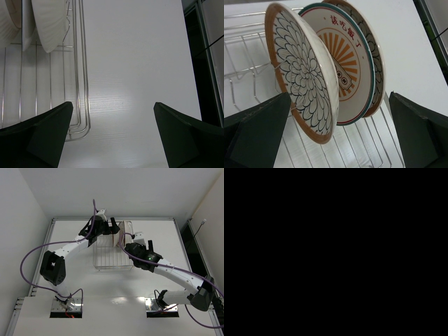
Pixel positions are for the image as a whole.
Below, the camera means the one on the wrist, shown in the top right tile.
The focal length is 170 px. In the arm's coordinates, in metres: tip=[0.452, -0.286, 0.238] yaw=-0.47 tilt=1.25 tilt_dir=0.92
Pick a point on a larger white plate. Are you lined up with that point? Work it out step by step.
Larger white plate: pixel (349, 62)
Going straight down, the gripper lands at: (329, 99)
Error right in the picture ≈ 0.052 m
Error up in the picture ≈ 0.069 m
Picture right, in the arm's axes = (cos(yaw), sin(yaw)) = (cos(-0.47), sin(-0.47)) = (0.892, -0.453)
Picture up, in the arm's axes = (-sin(yaw), cos(yaw)) = (0.453, 0.892)
Move = error right × picture right + error up × picture up = 0.052 × (0.892, -0.453) + 0.069 × (0.453, 0.892) = (0.078, 0.038) m
New position = tip + move = (0.452, -0.286) + (0.078, 0.038) = (0.530, -0.248) m
Length of the move = √(0.078² + 0.038²) = 0.087 m
Lined up (within 0.02 m)? 0.087 ≥ 0.02, so no
